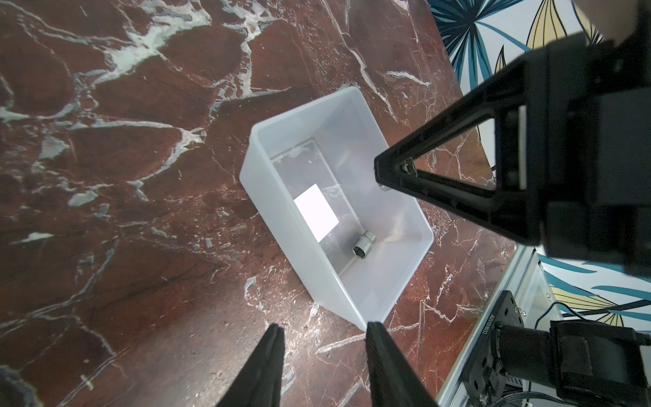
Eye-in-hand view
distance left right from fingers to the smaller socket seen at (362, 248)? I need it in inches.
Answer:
1.5 inches to the right
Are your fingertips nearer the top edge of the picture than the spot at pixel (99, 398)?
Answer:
yes
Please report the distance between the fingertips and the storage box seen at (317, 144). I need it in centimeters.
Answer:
about 18.3 centimeters
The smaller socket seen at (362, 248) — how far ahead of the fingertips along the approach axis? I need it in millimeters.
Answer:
about 122 millimeters
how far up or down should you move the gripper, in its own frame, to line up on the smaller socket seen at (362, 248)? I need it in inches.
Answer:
2.1 inches down
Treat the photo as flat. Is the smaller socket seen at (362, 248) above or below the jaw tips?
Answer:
above
